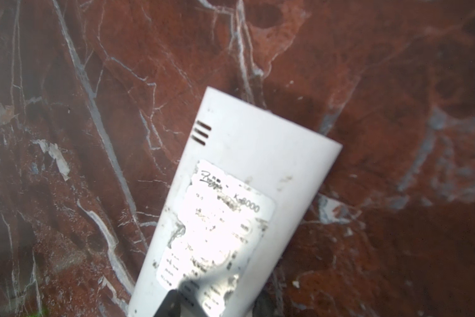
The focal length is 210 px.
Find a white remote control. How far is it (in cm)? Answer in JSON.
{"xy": [232, 171], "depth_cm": 7.8}
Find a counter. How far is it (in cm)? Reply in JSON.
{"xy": [378, 119], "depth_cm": 7.4}
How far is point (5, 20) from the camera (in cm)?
18.3
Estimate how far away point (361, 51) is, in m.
0.075
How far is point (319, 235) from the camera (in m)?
0.085
